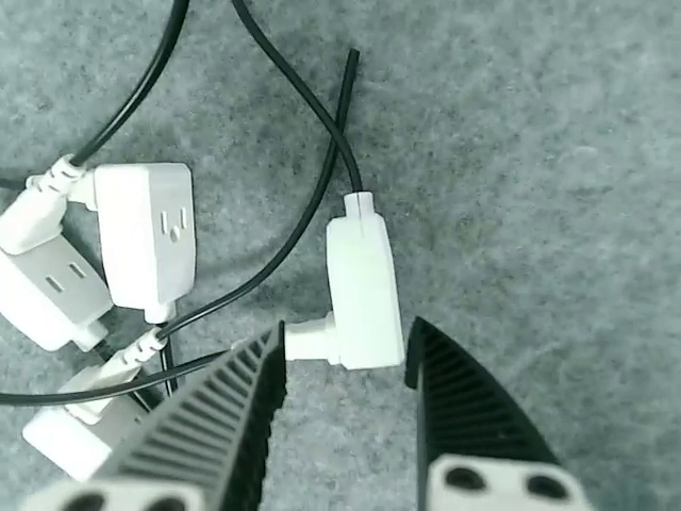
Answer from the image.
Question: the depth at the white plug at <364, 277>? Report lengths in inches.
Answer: 6.0in.

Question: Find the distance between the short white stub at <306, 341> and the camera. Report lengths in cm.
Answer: It's roughly 15.9cm from the lens.

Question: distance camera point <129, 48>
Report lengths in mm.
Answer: The depth is 180mm.

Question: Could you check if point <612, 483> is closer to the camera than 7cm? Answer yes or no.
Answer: no

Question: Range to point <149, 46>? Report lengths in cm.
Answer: Maybe 17.8cm.

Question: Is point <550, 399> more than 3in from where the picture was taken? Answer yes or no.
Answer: yes

